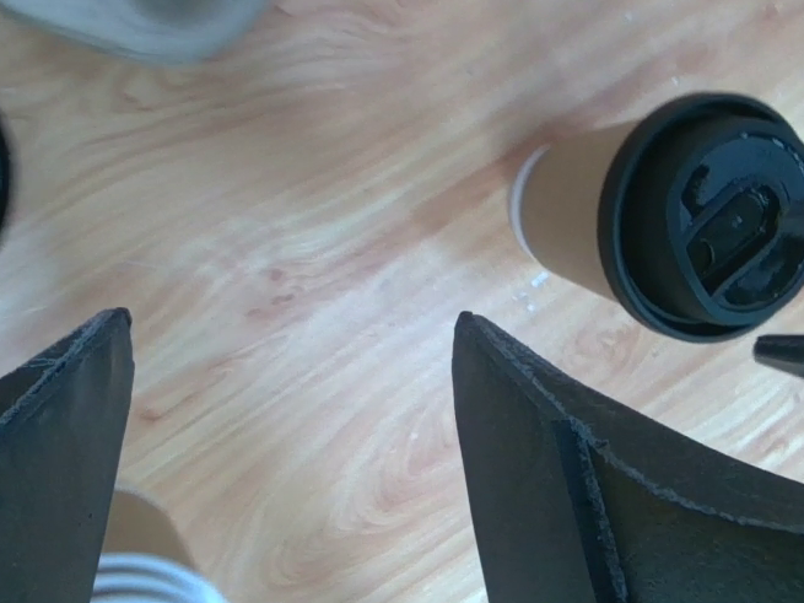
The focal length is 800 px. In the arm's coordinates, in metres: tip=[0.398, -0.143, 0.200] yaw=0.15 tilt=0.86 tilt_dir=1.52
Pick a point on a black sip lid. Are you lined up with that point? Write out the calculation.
Black sip lid: pixel (711, 171)
Going straight down, the gripper lands at: (189, 266)
Error right in the picture ≈ 0.162 m
Error up in the picture ≈ 0.038 m
Picture right, in the arm's axes = (cos(yaw), sin(yaw)) = (cos(0.15), sin(0.15)) = (0.989, 0.149)
Picture up, in the arm's axes = (-sin(yaw), cos(yaw)) = (-0.149, 0.989)
Move = error right × picture right + error up × picture up = 0.162 × (0.989, 0.149) + 0.038 × (-0.149, 0.989) = (0.155, 0.062) m
Target = tip + move = (0.398, -0.143) + (0.155, 0.062) = (0.553, -0.081) m
Distance to move = √(0.155² + 0.062²) = 0.167 m
Lined up (within 0.02 m)? 0.167 ≥ 0.02, so no
